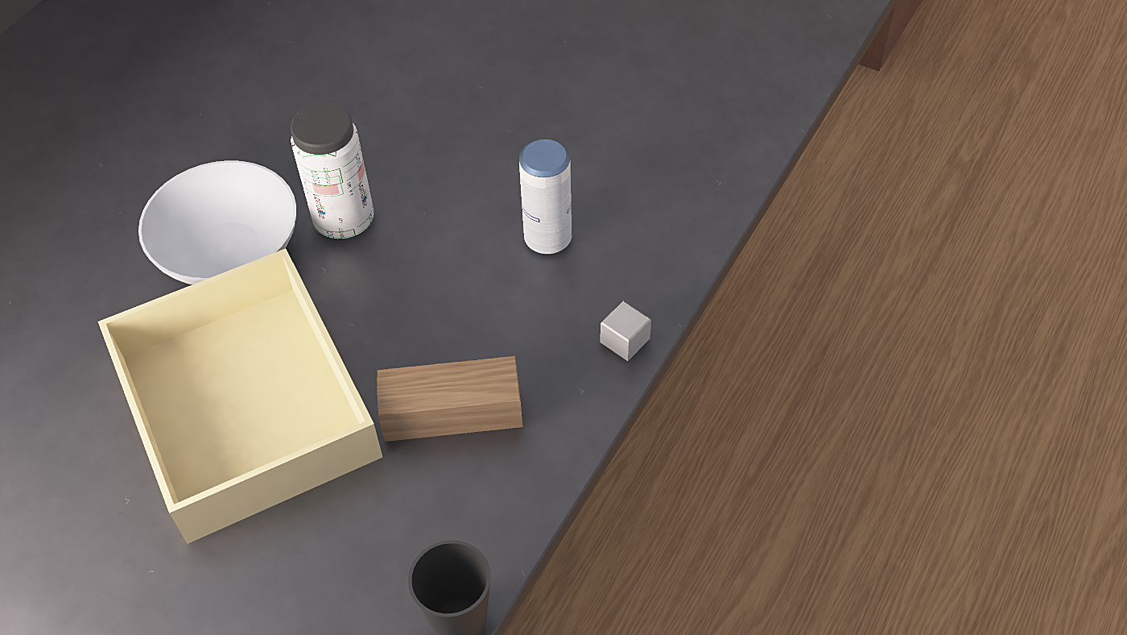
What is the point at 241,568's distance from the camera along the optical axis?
119.4 cm

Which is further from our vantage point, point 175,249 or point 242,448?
point 175,249

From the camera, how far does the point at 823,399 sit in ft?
6.578

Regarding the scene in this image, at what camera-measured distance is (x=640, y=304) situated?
4.481 ft

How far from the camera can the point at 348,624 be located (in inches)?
45.63

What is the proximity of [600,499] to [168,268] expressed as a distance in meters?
0.791

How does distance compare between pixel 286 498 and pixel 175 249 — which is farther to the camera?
pixel 175 249

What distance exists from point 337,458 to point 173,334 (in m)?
0.257

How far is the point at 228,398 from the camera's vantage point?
1301mm

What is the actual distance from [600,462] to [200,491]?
0.391 meters

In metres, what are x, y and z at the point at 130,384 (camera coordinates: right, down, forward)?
(-0.431, 0.067, 1.268)

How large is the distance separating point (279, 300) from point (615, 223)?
37.9 cm

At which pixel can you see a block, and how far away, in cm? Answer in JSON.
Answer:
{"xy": [448, 398], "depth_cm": 123.9}

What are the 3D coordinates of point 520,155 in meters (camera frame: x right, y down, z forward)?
(-0.045, -0.167, 1.317)

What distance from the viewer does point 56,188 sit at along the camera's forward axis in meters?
1.478

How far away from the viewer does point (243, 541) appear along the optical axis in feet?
3.970

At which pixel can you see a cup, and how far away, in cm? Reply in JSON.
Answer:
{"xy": [452, 587], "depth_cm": 115.2}

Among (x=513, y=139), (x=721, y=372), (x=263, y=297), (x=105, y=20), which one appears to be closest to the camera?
(x=263, y=297)

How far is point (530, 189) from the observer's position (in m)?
1.325
